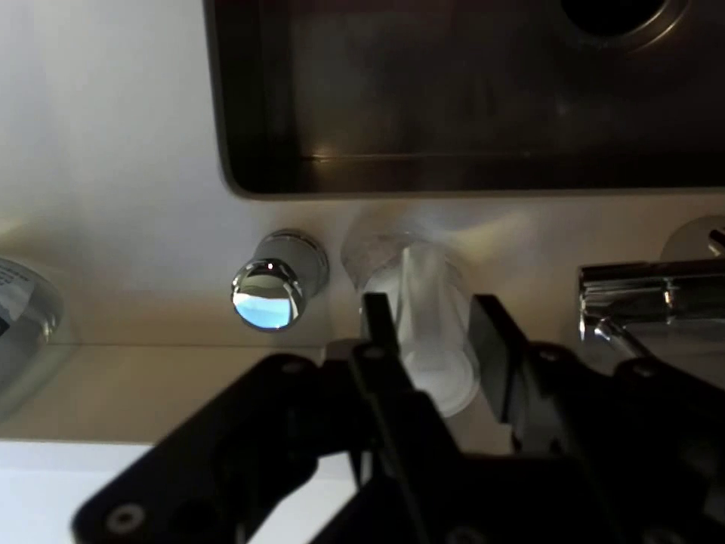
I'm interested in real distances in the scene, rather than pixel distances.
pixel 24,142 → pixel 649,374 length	0.34 m
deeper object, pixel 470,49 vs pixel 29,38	pixel 470,49
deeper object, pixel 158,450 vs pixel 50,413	pixel 50,413
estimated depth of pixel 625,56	0.46 m
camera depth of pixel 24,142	0.32 m
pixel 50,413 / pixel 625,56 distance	0.49 m
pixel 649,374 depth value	0.12 m
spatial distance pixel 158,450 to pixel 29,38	0.30 m
